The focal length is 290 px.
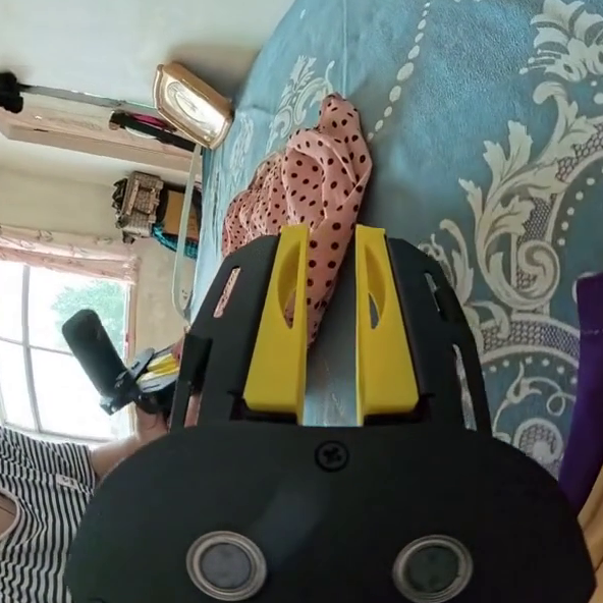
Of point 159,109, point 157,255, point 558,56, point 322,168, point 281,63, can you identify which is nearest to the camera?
point 558,56

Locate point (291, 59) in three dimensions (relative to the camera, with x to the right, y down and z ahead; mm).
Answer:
(-39, -553, 507)

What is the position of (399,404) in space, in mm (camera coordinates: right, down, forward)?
(23, 26, 65)

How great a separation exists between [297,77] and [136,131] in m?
1.486

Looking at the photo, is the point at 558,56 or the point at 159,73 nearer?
the point at 558,56

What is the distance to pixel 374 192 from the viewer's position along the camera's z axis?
0.266 meters

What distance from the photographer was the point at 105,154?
85.64 inches

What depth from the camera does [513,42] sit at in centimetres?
10.9

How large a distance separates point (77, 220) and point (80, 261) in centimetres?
55.2

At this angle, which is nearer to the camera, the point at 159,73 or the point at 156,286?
the point at 159,73

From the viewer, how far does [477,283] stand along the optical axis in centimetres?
16.9

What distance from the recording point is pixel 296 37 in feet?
1.610

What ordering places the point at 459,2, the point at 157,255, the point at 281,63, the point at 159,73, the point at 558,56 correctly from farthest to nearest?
the point at 157,255 → the point at 159,73 → the point at 281,63 → the point at 459,2 → the point at 558,56

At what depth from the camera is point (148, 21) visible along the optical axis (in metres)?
0.631

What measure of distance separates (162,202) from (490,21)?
3405 mm

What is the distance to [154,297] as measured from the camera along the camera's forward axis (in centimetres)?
385.2

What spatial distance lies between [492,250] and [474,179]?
0.053 m

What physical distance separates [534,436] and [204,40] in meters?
1.328

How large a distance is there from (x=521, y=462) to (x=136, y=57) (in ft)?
5.100

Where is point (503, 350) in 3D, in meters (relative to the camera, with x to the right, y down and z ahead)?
(0.124, 0.037, 0.152)

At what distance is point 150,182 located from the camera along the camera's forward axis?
269.4 centimetres

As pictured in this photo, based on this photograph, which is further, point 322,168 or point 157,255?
point 157,255

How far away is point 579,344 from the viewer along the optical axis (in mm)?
108
